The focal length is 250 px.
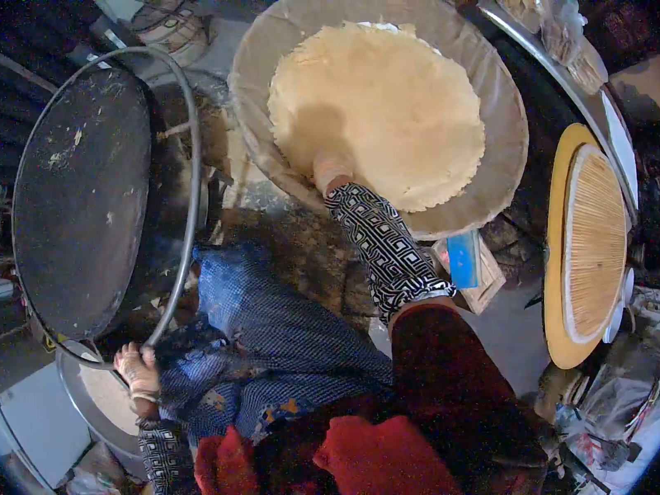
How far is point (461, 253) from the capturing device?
564mm

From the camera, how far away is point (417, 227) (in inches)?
21.65

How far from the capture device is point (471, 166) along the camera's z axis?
58.2 centimetres

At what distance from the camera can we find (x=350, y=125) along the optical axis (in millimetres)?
571

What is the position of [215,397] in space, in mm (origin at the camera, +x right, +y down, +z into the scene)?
(-227, 299, 403)

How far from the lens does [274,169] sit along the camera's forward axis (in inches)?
17.32

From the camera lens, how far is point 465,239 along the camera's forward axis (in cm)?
56.2

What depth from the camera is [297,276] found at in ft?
2.780

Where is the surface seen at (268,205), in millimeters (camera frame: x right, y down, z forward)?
(-218, -149, 869)

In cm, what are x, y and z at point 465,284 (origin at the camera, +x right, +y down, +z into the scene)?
(34.0, 9.3, 56.9)

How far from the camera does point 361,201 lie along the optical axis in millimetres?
394

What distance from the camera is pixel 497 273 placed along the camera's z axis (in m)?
0.597
